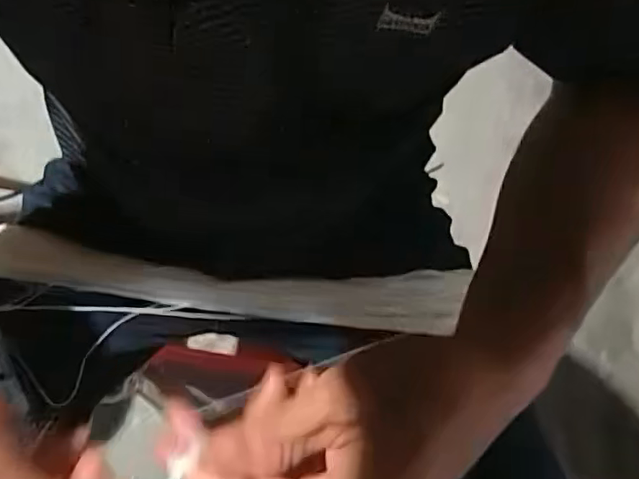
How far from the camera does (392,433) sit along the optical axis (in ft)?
0.710

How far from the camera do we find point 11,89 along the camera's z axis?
46.70 inches

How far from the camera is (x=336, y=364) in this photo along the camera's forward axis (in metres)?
0.225

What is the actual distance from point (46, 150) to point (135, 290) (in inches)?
34.51

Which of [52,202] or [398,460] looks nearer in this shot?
[398,460]

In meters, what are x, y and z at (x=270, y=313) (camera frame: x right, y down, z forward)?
(-0.044, 0.067, 0.505)

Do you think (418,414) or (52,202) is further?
(52,202)

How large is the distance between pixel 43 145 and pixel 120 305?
88.7 centimetres

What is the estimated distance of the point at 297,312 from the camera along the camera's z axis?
0.502m

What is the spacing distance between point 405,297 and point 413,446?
0.949 ft

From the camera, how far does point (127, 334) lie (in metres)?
0.488

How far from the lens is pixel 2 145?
1.161 metres

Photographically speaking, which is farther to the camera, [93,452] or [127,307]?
[127,307]

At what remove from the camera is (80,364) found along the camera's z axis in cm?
47.6

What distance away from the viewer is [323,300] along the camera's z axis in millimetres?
502

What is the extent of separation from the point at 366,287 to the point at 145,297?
0.199 meters

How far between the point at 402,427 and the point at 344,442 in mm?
23

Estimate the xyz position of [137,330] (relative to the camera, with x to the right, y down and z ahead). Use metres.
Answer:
(-0.162, 0.081, 0.490)

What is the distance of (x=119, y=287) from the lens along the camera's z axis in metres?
0.498

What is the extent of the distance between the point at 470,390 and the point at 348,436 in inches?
2.06

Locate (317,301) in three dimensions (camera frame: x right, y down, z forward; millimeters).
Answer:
(-3, 55, 502)
